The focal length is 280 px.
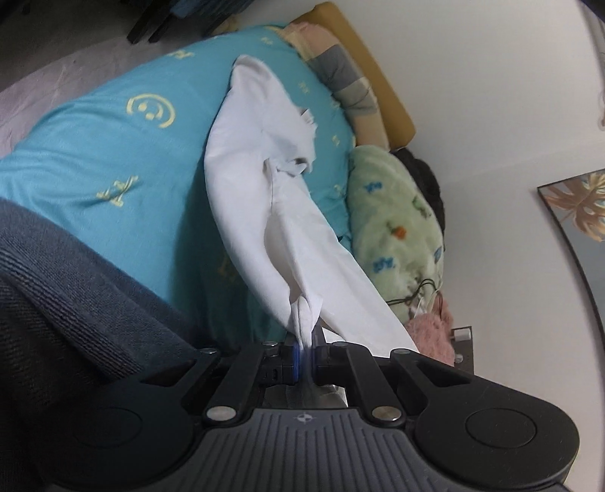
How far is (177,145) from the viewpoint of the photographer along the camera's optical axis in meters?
0.351

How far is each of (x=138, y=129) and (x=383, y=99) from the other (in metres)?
1.213

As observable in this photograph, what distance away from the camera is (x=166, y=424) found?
2.05 inches

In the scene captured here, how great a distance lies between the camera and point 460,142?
1.304 m

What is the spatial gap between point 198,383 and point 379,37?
1.521 metres

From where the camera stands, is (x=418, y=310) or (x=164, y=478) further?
(x=418, y=310)

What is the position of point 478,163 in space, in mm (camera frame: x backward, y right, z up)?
(-1358, 1014, 594)

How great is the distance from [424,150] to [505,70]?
708 millimetres

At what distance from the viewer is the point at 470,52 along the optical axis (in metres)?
0.913

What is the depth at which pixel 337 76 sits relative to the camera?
33.93 inches

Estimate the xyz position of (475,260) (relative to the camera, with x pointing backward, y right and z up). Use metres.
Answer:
(-1.077, 0.745, 0.017)

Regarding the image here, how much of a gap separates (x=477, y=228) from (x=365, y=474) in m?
1.416

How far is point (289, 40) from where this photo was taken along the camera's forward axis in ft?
2.396

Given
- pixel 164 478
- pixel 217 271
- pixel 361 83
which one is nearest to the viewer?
pixel 164 478

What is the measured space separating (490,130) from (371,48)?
0.776 metres

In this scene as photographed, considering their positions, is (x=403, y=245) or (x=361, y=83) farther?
(x=361, y=83)

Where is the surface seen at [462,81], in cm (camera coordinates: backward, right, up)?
(-104.9, 79.9, 93.1)

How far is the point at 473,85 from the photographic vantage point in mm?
1040

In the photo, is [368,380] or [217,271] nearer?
[368,380]

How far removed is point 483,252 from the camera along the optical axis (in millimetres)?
1078

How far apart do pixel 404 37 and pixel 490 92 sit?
1.735 feet

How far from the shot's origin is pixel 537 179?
1087 mm

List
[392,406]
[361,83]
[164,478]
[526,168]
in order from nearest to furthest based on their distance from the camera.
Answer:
[164,478] → [392,406] → [361,83] → [526,168]
